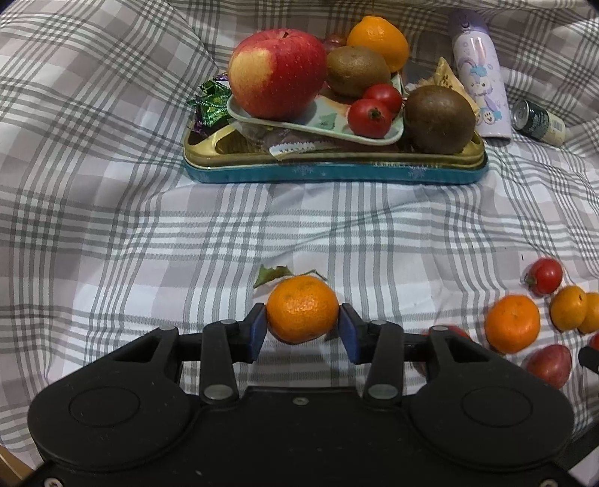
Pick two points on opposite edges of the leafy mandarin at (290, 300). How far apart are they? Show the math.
Real size ≈ 3.4 cm
Edges: (266, 310), (328, 286)
Apparent size = √((328 − 266)² + (310 − 286)²) = 66 px
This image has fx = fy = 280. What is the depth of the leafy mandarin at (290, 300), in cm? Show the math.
Distance from the camera = focal length × real size / apparent size = 280 × 3.4 / 66 = 14.4 cm
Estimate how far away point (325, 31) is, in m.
0.299
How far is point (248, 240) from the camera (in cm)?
21.2
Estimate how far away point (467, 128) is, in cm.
19.0
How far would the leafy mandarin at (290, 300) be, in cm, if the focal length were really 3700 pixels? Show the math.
Distance from the camera = focal length × real size / apparent size = 3700 × 3.4 / 66 = 190.6 cm
